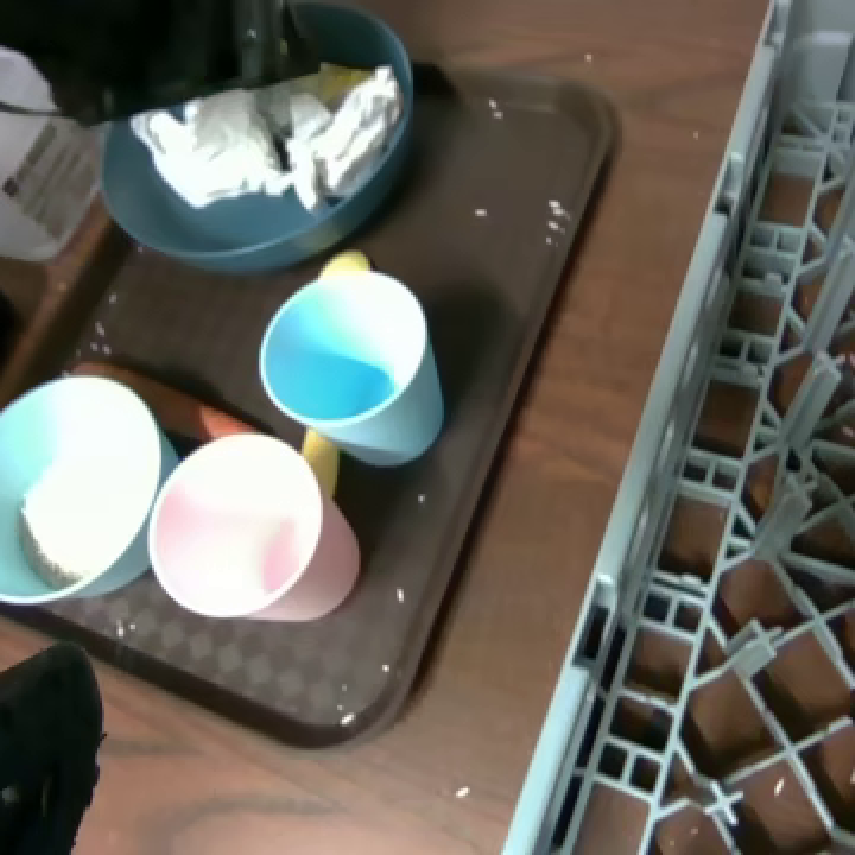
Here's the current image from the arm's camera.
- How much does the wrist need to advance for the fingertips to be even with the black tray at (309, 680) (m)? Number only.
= 0.213
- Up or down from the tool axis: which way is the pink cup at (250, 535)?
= down
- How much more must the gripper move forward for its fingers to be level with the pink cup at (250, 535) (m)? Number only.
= 0.249
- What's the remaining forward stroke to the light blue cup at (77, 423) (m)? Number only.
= 0.311
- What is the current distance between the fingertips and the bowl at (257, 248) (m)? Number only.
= 0.379
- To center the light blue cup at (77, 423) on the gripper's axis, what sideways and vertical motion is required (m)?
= 0.215 left; 0.105 down
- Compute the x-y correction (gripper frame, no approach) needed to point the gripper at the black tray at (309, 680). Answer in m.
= 0.075 left; 0.194 down
